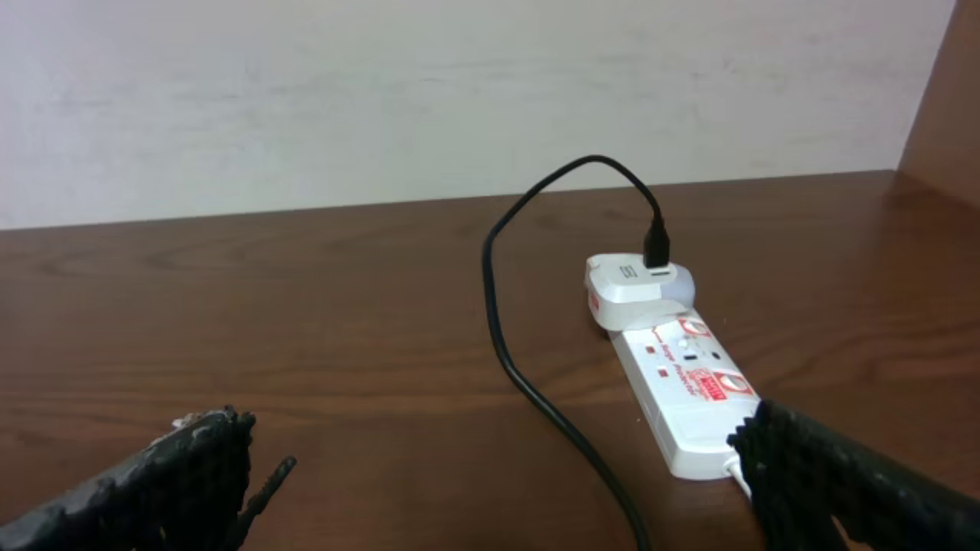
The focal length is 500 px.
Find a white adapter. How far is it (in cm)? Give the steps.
Position in the image: (692, 389)
Endpoints: (625, 254), (733, 471)
Size in the image = √((733 - 625)² + (471 - 254)²) = 242 px
Actual size ≈ 15.4 cm
Depth = focal length × actual size / size in the image = 500 × 15.4 / 242 = 31.8 cm
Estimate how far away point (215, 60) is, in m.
0.53
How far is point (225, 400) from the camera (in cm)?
34.4
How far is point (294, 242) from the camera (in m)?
0.55
